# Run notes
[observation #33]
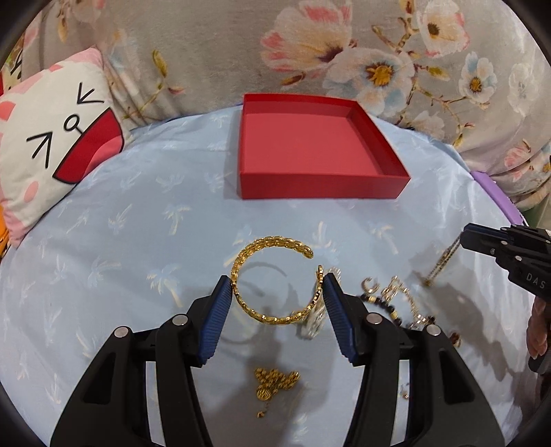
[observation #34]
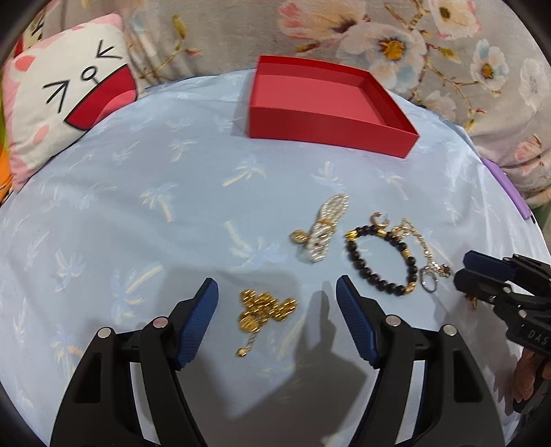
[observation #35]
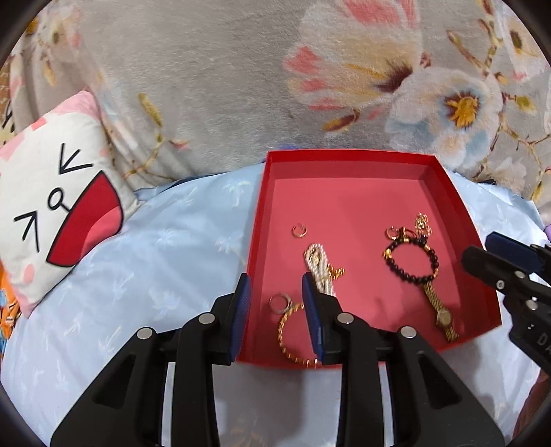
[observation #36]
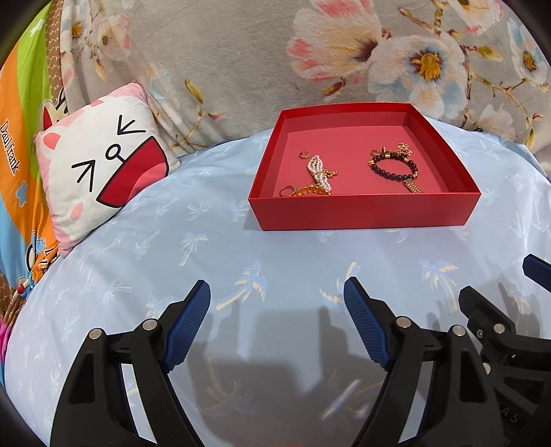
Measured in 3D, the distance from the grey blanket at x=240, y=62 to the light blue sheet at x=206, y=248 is 34.9 centimetres.
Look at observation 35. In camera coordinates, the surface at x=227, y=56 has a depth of 20.0 centimetres.
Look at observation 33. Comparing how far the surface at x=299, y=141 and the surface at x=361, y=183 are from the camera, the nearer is the surface at x=361, y=183.
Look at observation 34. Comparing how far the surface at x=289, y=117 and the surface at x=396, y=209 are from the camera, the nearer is the surface at x=396, y=209.
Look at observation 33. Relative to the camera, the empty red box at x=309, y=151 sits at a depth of 34.0 centimetres.
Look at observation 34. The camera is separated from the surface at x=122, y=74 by 27.1 centimetres.
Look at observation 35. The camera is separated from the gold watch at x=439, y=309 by 15.3 centimetres.
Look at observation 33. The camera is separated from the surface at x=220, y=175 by 30.1 centimetres.
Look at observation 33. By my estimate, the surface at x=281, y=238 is 14.3 centimetres from the camera.
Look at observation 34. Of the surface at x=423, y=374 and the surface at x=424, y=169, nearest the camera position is the surface at x=423, y=374.
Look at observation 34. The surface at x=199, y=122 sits 27.5 centimetres from the camera.
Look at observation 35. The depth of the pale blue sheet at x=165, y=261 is 23.7 centimetres.
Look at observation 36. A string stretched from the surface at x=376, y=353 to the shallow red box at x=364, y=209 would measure 13.9 centimetres.
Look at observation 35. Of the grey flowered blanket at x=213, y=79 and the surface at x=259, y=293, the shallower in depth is the surface at x=259, y=293.
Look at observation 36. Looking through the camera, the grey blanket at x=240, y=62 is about 31.6 centimetres away.
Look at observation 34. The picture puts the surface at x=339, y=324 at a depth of 11.8 centimetres.
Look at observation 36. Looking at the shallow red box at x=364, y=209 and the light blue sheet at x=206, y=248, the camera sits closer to the shallow red box.
